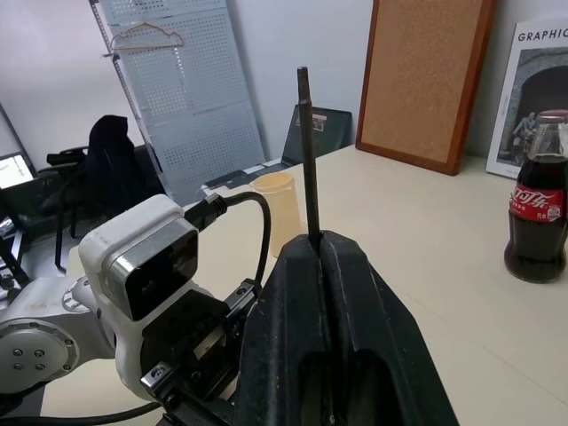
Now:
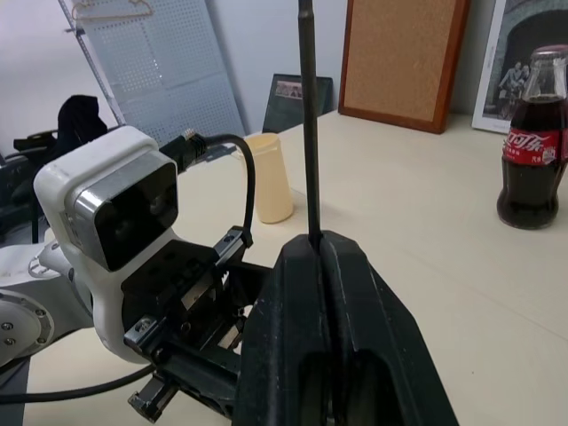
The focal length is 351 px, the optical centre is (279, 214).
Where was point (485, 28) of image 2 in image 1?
[500, 77]
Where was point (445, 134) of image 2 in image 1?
[458, 176]
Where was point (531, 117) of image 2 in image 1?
[536, 175]
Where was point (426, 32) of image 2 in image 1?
[442, 78]
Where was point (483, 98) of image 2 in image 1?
[497, 144]
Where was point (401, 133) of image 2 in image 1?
[415, 173]
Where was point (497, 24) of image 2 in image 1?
[512, 74]
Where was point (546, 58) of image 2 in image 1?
[550, 122]
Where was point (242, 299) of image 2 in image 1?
hidden
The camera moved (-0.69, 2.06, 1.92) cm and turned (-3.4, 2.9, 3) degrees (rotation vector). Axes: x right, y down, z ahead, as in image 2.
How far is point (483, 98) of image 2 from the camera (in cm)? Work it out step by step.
Same point in image 1: (497, 144)
Lens distortion: small
With the camera's turn undone = (497, 144) rotated by (3.4, -2.9, -3) degrees = (472, 114)
Shift in y = 114 - 98 = 16 px
Pixels from centre = 114 - 214 = -100 px
Depth = (focal length × move down - pixels from centre × move ahead) / shift = (351 × 2.06 - (-100) × 1.92) / 16 = (723.06 - (-192)) / 16 = 915.06 / 16 = 57.2 cm
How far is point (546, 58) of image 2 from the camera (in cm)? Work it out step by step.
Same point in image 1: (550, 122)
Lens distortion: small
With the camera's turn undone = (550, 122) rotated by (3.4, -2.9, -3) degrees = (522, 90)
Shift in y = 90 - 58 = 32 px
Pixels from centre = 90 - 214 = -124 px
Depth = (focal length × move down - pixels from centre × move ahead) / shift = (351 × 2.06 - (-124) × 1.92) / 32 = (723.06 - (-238.08)) / 32 = 961.14 / 32 = 30.0 cm
